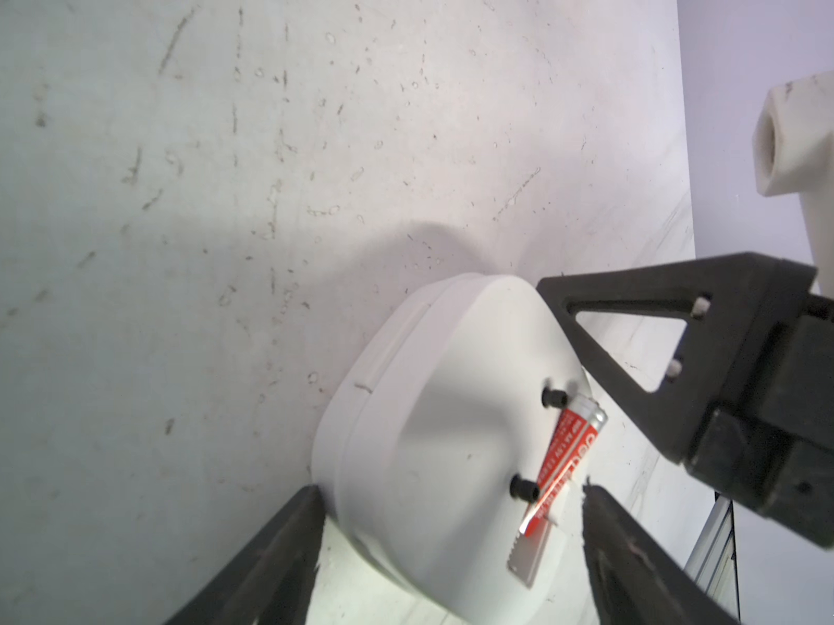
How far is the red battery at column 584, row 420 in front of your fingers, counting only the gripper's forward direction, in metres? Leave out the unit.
0.040

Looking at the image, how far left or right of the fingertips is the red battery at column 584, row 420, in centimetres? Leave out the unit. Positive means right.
4.9

